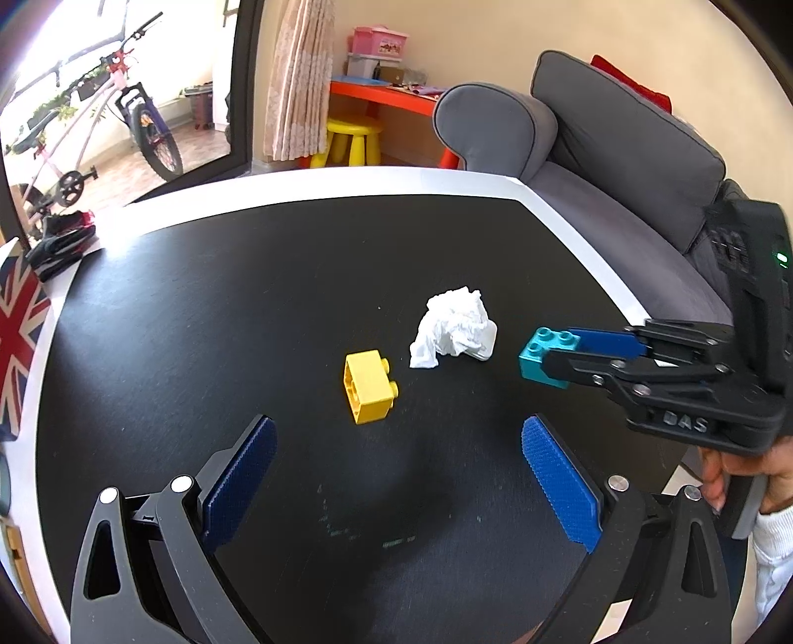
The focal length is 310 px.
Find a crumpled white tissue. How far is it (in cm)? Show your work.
Location: (454, 330)
Endpoints: (445, 292), (454, 356)
Span in pixels = √((454 − 445)² + (356 − 292)²) = 65 px
True span ≈ 4.5 cm
Depth = focal length × true span / span in pixels = 310 × 4.5 / 65 = 21.5 cm
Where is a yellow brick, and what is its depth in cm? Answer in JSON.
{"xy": [369, 387], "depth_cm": 16.2}
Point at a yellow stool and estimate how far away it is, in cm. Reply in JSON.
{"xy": [355, 139], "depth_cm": 107.5}
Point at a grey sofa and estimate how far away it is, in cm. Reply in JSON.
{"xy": [620, 164], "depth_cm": 69.5}
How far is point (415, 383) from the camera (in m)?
0.21
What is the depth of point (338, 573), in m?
0.12
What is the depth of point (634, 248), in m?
0.52
